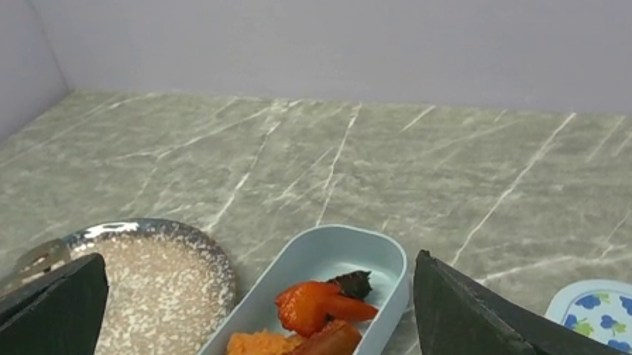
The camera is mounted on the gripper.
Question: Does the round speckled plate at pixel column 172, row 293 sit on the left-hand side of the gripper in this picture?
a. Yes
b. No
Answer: a

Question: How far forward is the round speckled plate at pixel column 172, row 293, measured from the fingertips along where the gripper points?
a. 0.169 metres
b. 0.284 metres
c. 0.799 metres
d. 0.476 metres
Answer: a

